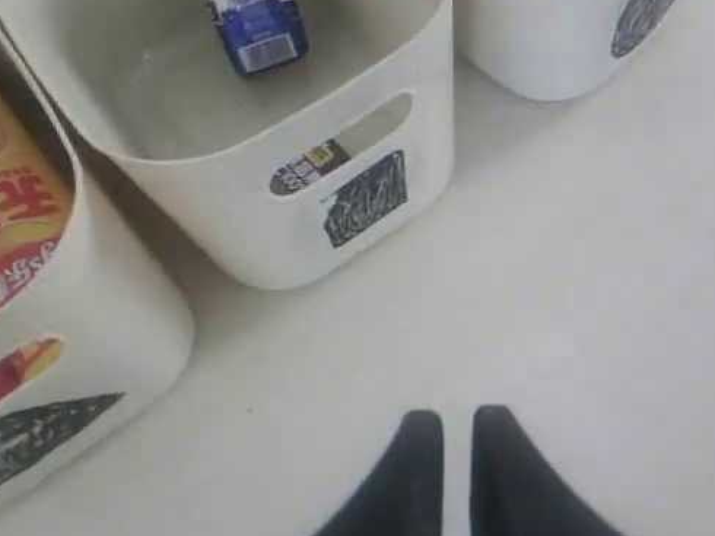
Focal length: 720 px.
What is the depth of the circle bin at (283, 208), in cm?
35.3
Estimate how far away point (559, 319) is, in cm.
39.4
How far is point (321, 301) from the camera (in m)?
0.413
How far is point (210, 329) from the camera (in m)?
0.410
